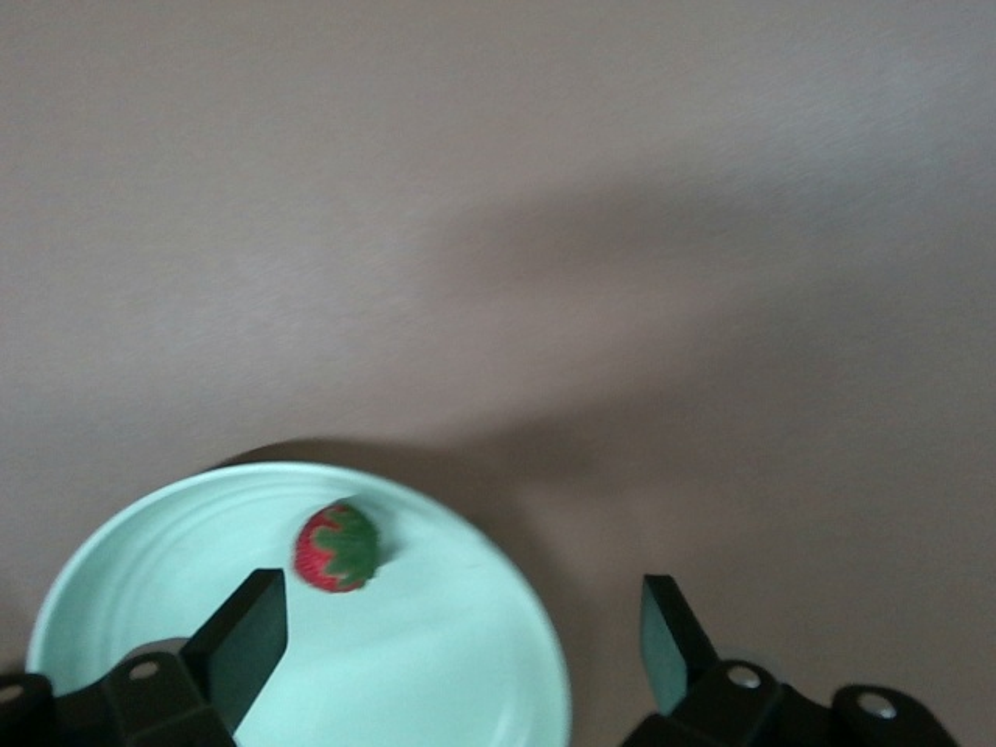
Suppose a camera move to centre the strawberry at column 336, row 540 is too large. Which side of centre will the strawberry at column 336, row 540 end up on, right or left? right
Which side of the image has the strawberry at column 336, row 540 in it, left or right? left
